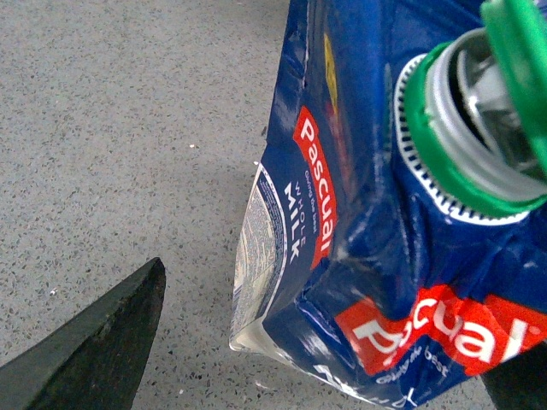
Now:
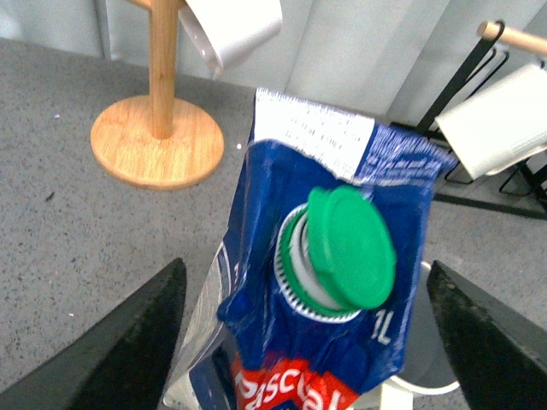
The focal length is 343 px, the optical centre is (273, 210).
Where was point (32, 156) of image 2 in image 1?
[237, 92]
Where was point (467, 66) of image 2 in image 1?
out of view
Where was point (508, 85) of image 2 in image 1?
out of view
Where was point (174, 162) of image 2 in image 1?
hidden
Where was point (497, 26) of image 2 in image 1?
out of view
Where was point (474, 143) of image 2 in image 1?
out of view
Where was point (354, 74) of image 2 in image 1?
out of view
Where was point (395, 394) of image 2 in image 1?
out of view
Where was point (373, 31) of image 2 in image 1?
out of view
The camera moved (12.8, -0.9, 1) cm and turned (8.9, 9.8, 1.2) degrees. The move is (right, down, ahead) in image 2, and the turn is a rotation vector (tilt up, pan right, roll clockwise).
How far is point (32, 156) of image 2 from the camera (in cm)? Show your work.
Match in image 1: (237, 92)
Lens distortion: small
With the camera's turn undone = (237, 92) rotated by (-8.9, -9.8, -1.2) degrees = (177, 148)
Shift in x = 177 - 32 = 145 px
Pixels from centre = 177 - 273 = -96 px
Depth = (focal length * move right - pixels from centre * move ahead) / shift = (343 * 12.8 - (-96) * 1) / 145 = (4390.4 - (-96)) / 145 = 4486.4 / 145 = 30.9 cm
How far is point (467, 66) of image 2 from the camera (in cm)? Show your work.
Match in image 1: out of view, so can't triangulate
Depth ≈ 35.0 cm
